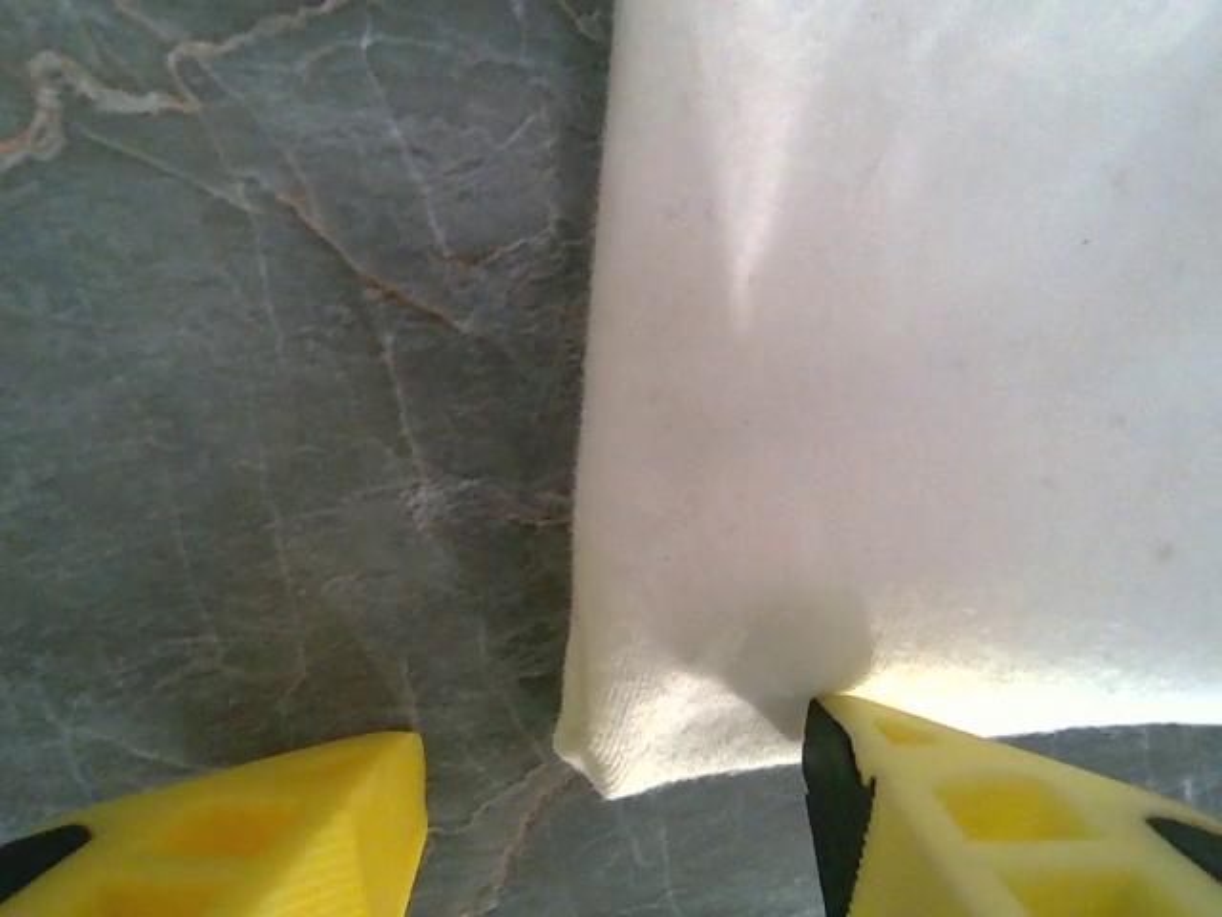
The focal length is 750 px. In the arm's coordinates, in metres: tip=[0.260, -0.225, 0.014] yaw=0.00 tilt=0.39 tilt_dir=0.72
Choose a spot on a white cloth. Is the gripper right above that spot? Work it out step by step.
White cloth: at (902, 459)
Where the gripper would land: (604, 726)
Error right in the image ≈ 0.042 m
Error up in the image ≈ 0.032 m
Image right, in the arm's axes = (cos(yaw), sin(yaw)) = (cos(0.00), sin(0.00)) = (1.000, 0.000)
Image up, in the arm's axes = (-sin(yaw), cos(yaw)) = (0.000, 1.000)
Move = error right × image right + error up × image up = 0.042 × (1.000, 0.000) + 0.032 × (0.000, 1.000) = (0.042, 0.032) m
New position = tip + move = (0.260, -0.225) + (0.042, 0.032) = (0.302, -0.193) m
Length of the move = √(0.042² + 0.032²) = 0.053 m
Lined up (within 0.02 m)? 0.053 ≥ 0.02, so no
